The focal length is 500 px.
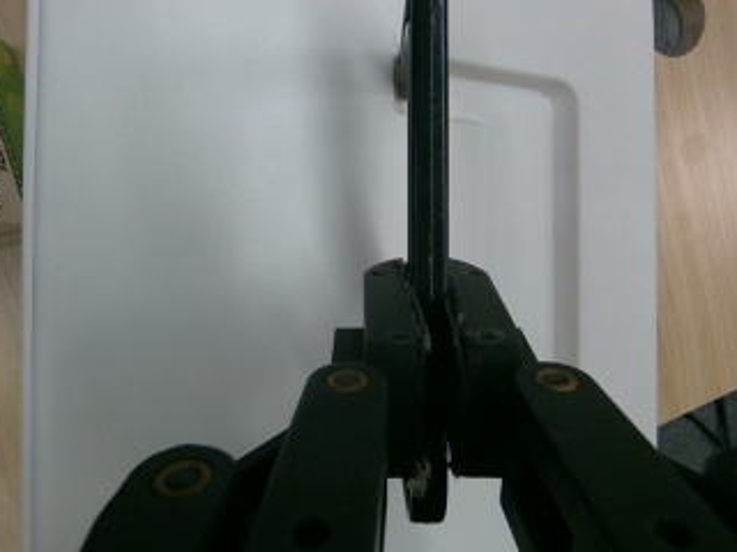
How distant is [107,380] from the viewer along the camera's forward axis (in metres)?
0.147

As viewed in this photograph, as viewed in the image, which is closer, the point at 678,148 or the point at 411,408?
the point at 411,408

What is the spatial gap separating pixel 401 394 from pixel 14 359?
23.6cm

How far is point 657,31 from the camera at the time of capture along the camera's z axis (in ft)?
0.998

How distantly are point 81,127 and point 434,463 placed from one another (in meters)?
0.126

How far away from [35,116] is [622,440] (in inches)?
5.93

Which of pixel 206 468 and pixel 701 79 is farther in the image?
pixel 701 79

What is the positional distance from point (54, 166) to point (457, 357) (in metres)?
0.119

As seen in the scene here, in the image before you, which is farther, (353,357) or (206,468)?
(353,357)

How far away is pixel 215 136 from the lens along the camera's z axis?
0.514 ft

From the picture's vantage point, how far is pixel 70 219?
138 millimetres

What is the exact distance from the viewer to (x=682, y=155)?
12.22 inches

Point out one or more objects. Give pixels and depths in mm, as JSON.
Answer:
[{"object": "lid", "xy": [215, 231], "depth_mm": 160}]

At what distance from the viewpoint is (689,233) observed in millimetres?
316

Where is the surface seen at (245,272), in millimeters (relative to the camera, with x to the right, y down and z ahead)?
(-40, -1, 163)

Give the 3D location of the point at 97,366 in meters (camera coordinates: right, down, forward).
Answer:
(-0.078, 0.026, 0.146)

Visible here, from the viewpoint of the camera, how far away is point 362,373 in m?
0.075

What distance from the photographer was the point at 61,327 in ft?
0.460
